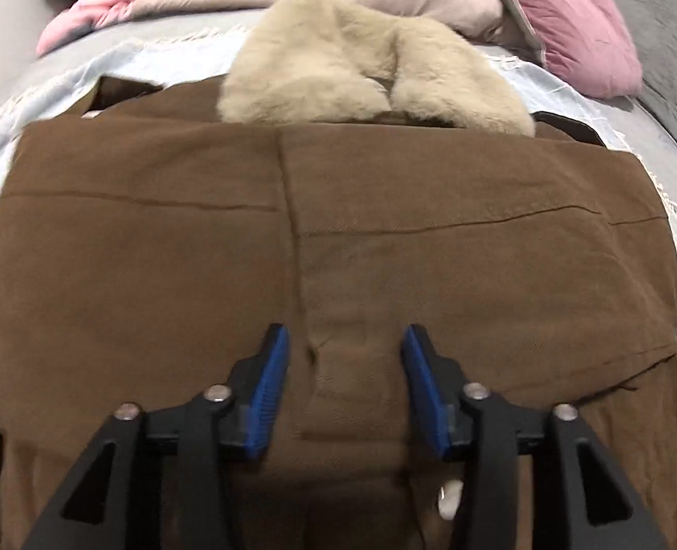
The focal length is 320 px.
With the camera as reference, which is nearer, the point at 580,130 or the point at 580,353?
the point at 580,353

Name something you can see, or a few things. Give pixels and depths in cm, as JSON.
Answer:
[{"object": "plain brown coat", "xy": [357, 238], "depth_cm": 13.8}, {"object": "cream fur collar", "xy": [357, 64], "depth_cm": 23.8}]

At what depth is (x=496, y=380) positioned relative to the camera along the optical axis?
108 millimetres

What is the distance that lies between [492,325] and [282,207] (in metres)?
0.11

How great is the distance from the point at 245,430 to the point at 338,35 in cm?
31.4

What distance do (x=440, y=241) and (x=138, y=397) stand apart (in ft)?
0.48

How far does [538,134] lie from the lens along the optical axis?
0.728 ft

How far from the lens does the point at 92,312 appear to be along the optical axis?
4.39 inches

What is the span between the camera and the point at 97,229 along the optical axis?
130 mm

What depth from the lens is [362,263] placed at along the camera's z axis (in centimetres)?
13.4

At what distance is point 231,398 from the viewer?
7.8cm

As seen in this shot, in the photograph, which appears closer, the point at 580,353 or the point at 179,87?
the point at 580,353

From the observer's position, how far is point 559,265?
13.2 cm

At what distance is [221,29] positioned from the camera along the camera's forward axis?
356 millimetres

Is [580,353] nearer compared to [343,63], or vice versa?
[580,353]

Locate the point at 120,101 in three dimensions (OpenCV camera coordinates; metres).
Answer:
(-0.190, -0.145, 0.193)

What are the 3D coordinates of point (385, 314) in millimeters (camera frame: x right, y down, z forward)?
(19, 15, 123)

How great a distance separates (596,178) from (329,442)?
0.25m
